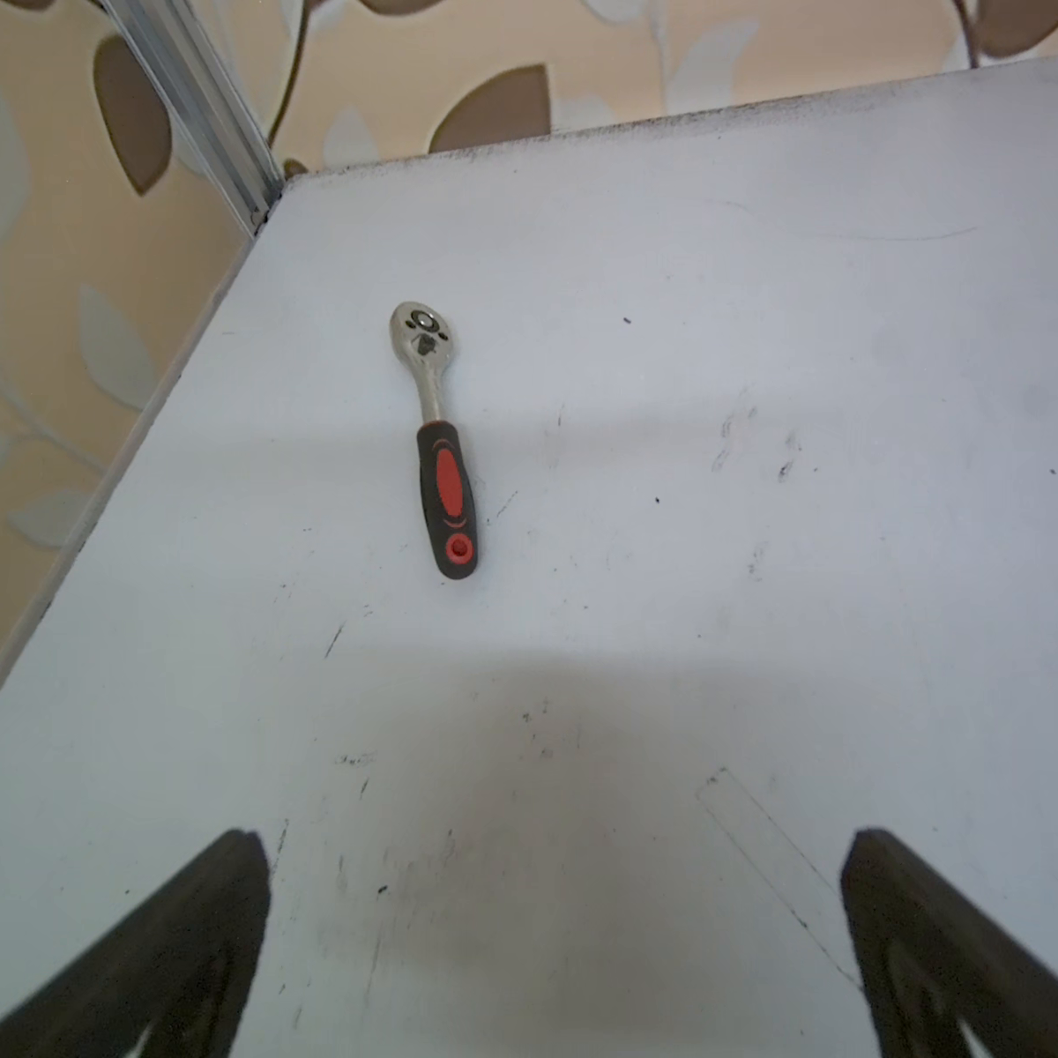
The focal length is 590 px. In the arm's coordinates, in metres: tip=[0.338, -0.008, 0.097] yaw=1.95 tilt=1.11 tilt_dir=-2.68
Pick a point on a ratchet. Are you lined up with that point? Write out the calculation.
Ratchet: pixel (438, 439)
Where the gripper would land, going straight down: (606, 923)
Offset right in the picture ≈ -0.059 m
Offset up in the picture ≈ 0.158 m
Picture right, in the arm's axes = (cos(yaw), sin(yaw)) = (cos(1.95), sin(1.95)) = (-0.370, 0.929)
Picture up, in the arm's axes = (-sin(yaw), cos(yaw)) = (-0.929, -0.370)
Move = offset right × picture right + offset up × picture up = -0.059 × (-0.370, 0.929) + 0.158 × (-0.929, -0.370) = (-0.125, -0.113) m
Goal = tip + move = (0.338, -0.008) + (-0.125, -0.113) = (0.213, -0.121) m
Length of the move = √((-0.125)² + (-0.113)²) = 0.169 m
Lined up (within 0.02 m)? 0.169 ≥ 0.02, so no
